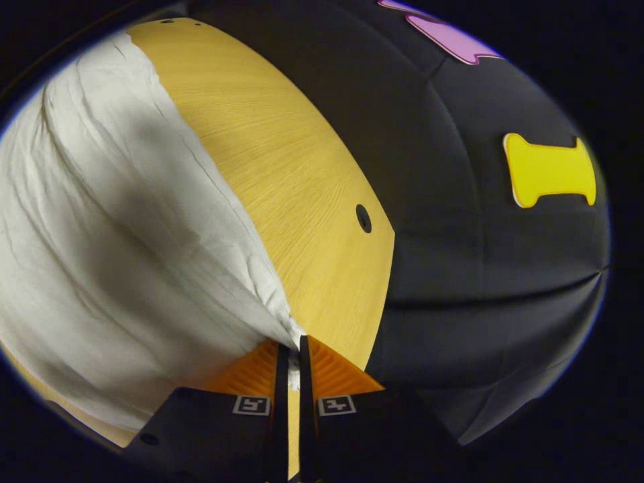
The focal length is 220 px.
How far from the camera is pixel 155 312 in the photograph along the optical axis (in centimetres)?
8.6

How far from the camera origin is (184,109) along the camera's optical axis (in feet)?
0.428

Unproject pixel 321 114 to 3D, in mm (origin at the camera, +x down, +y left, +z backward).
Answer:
(-314, -12, -394)

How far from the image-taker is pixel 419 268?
537 mm

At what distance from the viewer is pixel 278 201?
200 millimetres

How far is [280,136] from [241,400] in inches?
11.41

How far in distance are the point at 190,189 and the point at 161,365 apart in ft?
0.428

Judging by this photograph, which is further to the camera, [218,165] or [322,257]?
[322,257]

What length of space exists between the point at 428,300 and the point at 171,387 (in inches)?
22.87

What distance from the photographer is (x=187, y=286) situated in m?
0.105

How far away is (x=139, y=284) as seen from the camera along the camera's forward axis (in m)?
0.083

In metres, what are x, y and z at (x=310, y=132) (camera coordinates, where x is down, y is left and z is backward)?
(-0.206, 0.012, -0.316)

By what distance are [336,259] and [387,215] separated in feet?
1.076

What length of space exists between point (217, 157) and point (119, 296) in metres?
0.143

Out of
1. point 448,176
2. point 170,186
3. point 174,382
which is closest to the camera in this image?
point 174,382

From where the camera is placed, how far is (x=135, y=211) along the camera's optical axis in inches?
3.49

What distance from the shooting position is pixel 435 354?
0.443m

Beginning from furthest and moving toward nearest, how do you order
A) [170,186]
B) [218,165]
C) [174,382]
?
1. [218,165]
2. [170,186]
3. [174,382]

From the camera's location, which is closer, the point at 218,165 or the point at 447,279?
the point at 218,165

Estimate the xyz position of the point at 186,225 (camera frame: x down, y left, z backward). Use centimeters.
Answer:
(-1.2, 8.3, -11.3)

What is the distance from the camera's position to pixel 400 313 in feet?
1.735

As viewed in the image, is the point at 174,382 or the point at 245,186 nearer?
the point at 174,382
